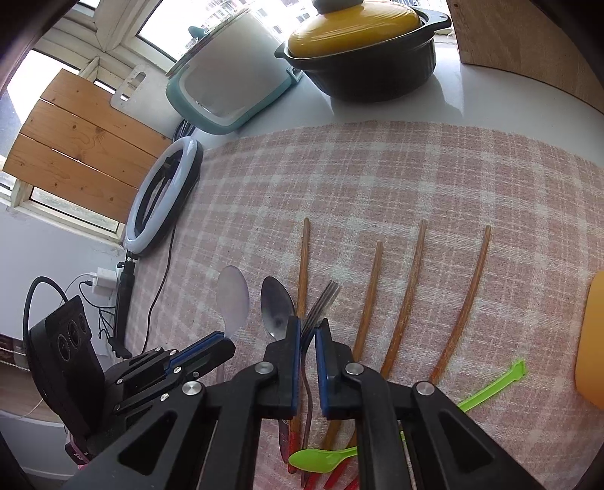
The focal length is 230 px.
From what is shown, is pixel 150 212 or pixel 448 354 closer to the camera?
pixel 448 354

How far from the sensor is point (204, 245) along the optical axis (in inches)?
10.45

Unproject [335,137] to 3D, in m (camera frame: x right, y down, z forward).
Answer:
(0.030, -0.123, 0.204)

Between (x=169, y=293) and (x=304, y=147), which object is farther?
(x=169, y=293)

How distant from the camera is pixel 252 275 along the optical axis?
212 mm

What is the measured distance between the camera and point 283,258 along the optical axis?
199 millimetres

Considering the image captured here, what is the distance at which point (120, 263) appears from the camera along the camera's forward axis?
0.366 meters

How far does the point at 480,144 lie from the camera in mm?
129

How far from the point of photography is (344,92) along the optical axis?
18.8 centimetres

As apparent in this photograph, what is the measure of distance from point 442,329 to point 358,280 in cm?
6.8

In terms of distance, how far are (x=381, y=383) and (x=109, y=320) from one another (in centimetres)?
57.7

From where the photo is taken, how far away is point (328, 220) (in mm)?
185

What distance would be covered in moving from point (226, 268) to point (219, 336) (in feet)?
0.274

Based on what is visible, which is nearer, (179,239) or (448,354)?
(448,354)

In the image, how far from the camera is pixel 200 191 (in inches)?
12.10

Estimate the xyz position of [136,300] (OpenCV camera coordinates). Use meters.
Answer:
(-0.320, 0.073, 0.354)

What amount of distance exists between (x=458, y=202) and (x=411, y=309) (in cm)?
8.4
